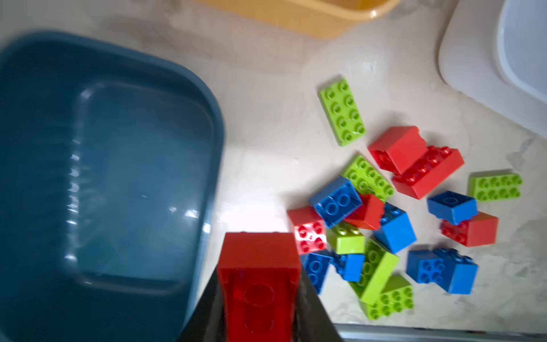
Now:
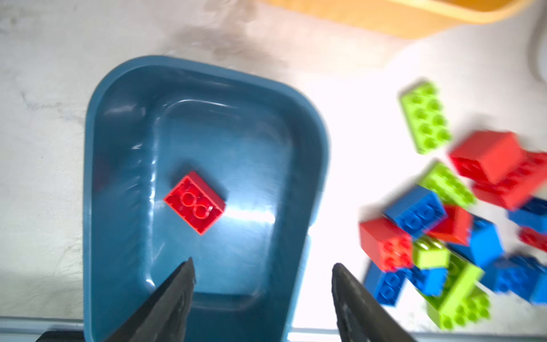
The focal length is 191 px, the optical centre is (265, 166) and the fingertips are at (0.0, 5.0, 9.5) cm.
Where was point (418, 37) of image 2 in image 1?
[329, 38]
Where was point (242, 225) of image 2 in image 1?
[170, 212]
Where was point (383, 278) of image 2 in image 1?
[306, 264]
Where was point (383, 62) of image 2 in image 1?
[302, 59]
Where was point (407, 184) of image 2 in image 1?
[332, 175]
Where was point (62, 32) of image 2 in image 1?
out of view
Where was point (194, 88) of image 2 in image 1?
[116, 72]
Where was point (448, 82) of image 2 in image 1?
[362, 81]
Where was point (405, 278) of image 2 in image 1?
[329, 264]
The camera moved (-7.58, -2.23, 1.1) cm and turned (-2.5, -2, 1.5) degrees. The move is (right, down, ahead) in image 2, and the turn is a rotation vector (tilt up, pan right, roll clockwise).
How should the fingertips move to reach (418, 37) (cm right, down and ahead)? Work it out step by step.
Same point in image 1: (329, 38)
Lens distortion: small
Without the rotation = (329, 38) rotated by (2.5, 2, -1.5) degrees = (335, 22)
Shift in x = 335 − 418 = -83 px
Pixels from centre = 335 − 265 = 70 px
Depth = (focal length × move right − pixels from centre × move ahead) / shift = (191 × (-7.58) − 70 × 1.1) / (-83) = (-1447.78 − 77) / (-83) = -1524.78 / (-83) = 18.4 cm
Right of the camera ≈ 14.8 cm
Down from the camera ≈ -11.6 cm
Offset = (right, down, depth) − fingertips = (14.8, -11.6, 18.4) − (0.0, 5.0, 9.5) = (14.8, -16.6, 8.9) cm
Is that point where the fingertips would close? no
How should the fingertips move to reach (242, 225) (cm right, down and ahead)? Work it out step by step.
Same point in image 1: (170, 212)
Lens distortion: small
Without the rotation = (170, 212) rotated by (2.5, 2, -1.5) degrees = (180, 205)
Shift in x = 180 − 242 = -62 px
Pixels from centre = 180 − 265 = -85 px
Depth = (focal length × move right − pixels from centre × move ahead) / shift = (191 × (-7.58) − (-85) × 1.1) / (-62) = (-1447.78 − (-93.5)) / (-62) = -1354.28 / (-62) = 21.8 cm
Right of the camera ≈ -2.6 cm
Down from the camera ≈ 6.3 cm
Offset = (right, down, depth) − fingertips = (-2.6, 6.3, 21.8) − (0.0, 5.0, 9.5) = (-2.6, 1.3, 12.3) cm
Is that point where the fingertips would close? no
